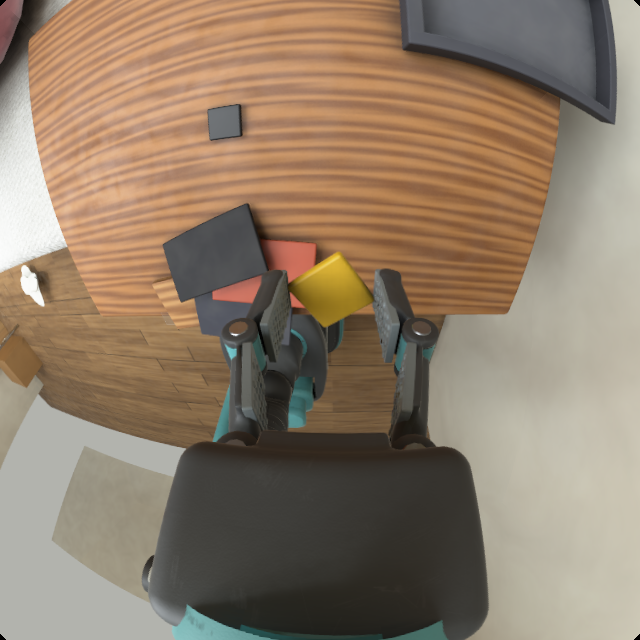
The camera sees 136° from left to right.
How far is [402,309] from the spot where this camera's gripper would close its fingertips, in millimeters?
40

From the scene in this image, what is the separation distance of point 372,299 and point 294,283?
0.04m

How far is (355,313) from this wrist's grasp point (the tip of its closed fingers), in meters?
0.22

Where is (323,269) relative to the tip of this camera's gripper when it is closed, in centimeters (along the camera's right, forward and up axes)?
(-0.4, -0.3, 1.6)

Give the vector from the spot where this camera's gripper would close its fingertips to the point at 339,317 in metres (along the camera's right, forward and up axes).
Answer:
(0.005, 0.016, -0.007)

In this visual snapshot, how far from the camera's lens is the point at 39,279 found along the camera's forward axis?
45.78 inches

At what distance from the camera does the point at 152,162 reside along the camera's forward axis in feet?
0.74

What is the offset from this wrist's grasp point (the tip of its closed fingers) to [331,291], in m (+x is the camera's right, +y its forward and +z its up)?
(0.000, 0.005, 0.006)

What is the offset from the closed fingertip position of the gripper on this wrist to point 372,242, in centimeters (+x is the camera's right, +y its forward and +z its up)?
(5.3, 15.2, 7.7)

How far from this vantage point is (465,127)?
0.635 ft

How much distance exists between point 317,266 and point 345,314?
0.03 metres

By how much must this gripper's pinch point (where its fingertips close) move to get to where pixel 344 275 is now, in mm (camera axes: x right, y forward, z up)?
(7, -2, 14)

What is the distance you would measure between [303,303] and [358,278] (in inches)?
1.30

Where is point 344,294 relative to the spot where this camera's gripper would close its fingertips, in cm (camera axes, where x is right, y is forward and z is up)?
(0.7, 0.6, 0.5)

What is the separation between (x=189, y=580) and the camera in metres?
0.03

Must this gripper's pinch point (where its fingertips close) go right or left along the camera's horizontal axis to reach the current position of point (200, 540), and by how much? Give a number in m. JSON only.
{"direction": "left", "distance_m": 0.029}

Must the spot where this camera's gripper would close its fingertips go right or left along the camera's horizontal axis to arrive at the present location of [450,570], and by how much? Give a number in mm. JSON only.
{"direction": "right", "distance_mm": 18}

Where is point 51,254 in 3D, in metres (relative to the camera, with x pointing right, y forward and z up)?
(-1.661, 1.043, 0.405)

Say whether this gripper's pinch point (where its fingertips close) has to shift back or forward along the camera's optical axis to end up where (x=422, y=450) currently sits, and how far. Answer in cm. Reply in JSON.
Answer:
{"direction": "back", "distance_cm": 8.3}

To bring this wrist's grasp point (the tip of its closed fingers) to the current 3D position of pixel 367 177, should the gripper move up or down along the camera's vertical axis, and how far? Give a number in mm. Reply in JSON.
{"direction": "up", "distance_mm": 134}
